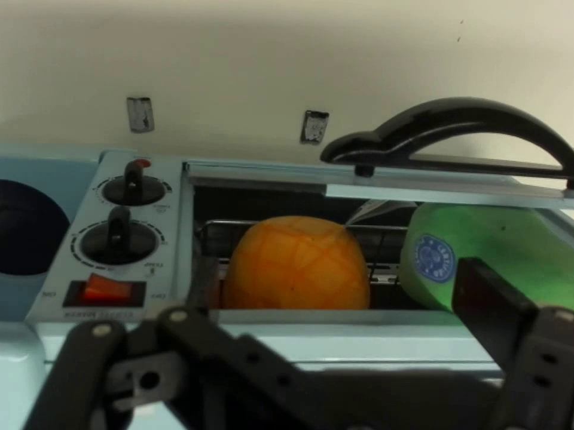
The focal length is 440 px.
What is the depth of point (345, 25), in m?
0.309
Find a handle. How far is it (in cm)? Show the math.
Pixel: (445, 118)
Endpoints: (472, 172), (477, 98)
Span in the image = sqrt((477 - 472)^2 + (172 - 98)^2) = 74 px
True span: about 3.1 cm
Distance = focal length * true span / span in the image = 440 * 3.1 / 74 = 18.4 cm
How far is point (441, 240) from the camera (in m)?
0.190
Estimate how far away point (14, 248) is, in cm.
33.4
